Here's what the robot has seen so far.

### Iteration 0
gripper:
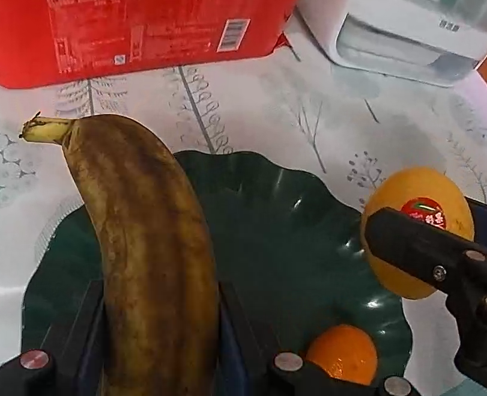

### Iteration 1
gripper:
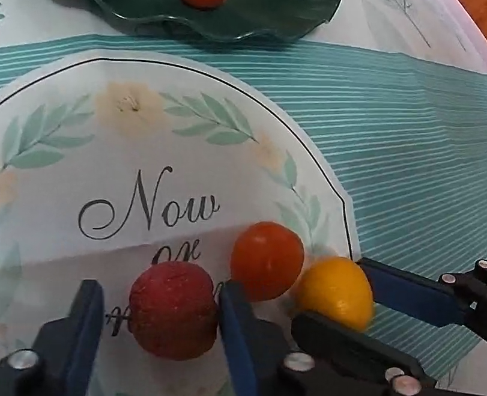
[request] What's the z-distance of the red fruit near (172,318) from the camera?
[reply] 106 mm
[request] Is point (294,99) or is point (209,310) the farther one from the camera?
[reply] Point (294,99)
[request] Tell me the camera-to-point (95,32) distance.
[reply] 167 mm
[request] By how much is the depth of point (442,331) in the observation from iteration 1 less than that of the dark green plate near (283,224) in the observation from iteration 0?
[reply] 60 mm
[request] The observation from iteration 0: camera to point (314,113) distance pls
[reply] 335 mm
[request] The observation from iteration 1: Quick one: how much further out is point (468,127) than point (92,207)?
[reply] 167 mm
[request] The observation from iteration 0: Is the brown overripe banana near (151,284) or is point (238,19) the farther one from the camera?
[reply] Point (238,19)
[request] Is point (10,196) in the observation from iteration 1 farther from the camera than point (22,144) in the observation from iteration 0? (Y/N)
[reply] N
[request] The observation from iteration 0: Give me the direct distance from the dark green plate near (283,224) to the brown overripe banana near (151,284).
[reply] 167 mm
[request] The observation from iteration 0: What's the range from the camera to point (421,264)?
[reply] 114 mm
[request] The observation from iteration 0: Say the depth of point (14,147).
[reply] 239 mm
